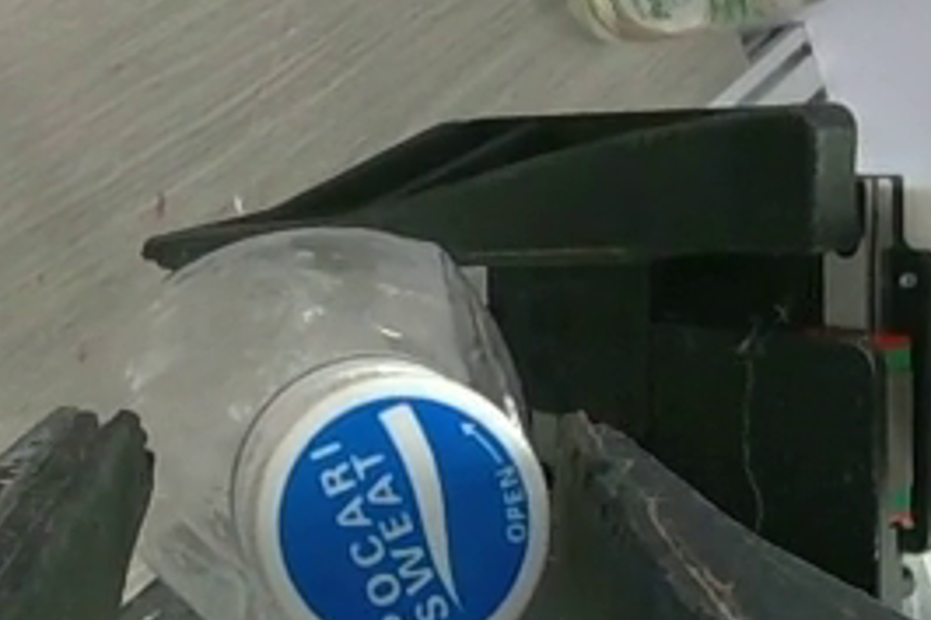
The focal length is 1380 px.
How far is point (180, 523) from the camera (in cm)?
16.7
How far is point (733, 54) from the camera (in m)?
0.754
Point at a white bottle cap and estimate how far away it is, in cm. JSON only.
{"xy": [390, 502], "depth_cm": 13.4}
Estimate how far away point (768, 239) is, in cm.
21.1
